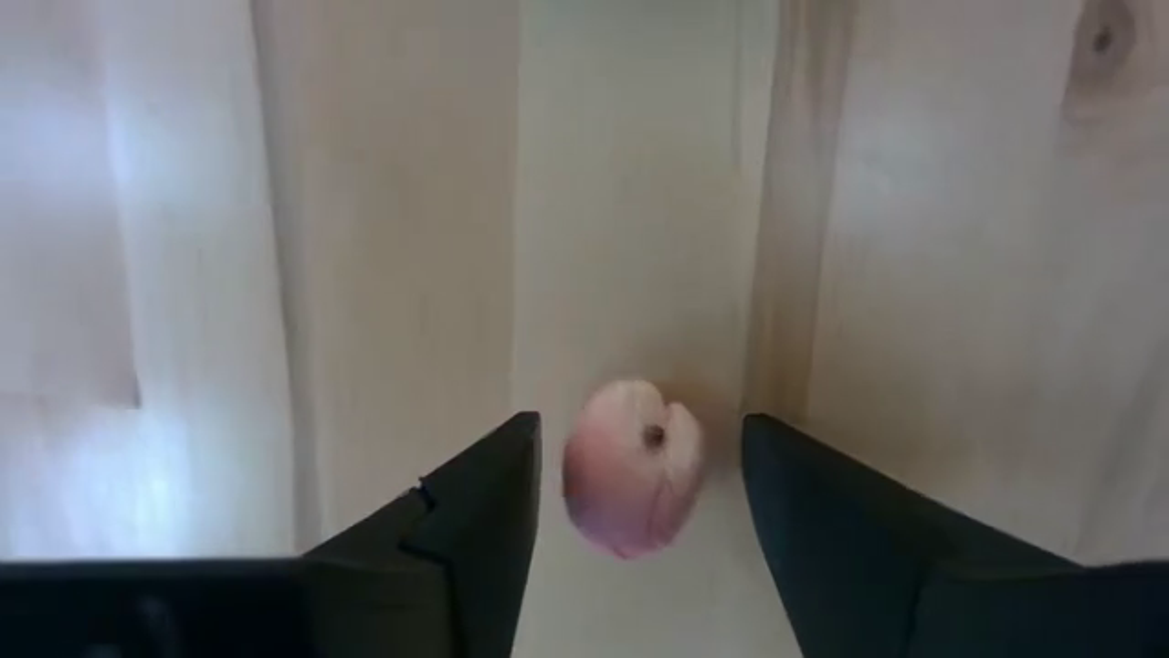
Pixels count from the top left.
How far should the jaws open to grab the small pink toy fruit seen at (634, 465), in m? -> Around 0.024 meters.
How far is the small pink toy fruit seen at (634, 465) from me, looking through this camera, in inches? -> Around 3.9 inches.
